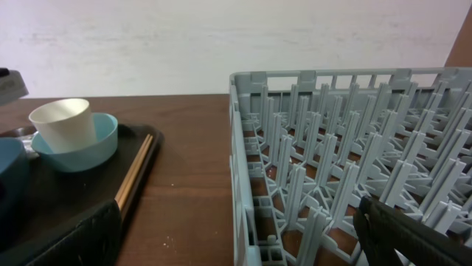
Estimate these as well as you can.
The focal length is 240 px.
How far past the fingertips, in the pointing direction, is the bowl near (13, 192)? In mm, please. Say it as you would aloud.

One hundred forty-one millimetres.

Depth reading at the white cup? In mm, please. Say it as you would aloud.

Three hundred twenty-three millimetres.

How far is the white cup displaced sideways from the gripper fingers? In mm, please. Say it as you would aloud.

Left two hundred forty-one millimetres.

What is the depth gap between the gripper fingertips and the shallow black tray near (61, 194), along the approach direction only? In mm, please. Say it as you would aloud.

One hundred eighty-three millimetres.

